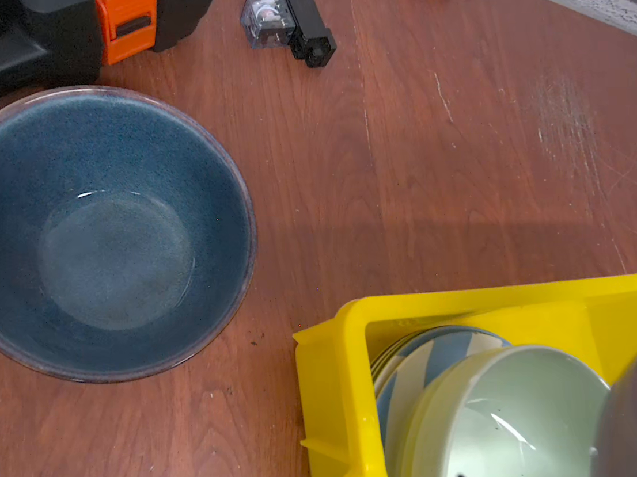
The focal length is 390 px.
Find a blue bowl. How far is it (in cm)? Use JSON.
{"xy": [94, 232], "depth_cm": 24.4}
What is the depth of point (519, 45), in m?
0.479
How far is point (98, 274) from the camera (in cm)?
24.1
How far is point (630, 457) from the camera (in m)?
0.109
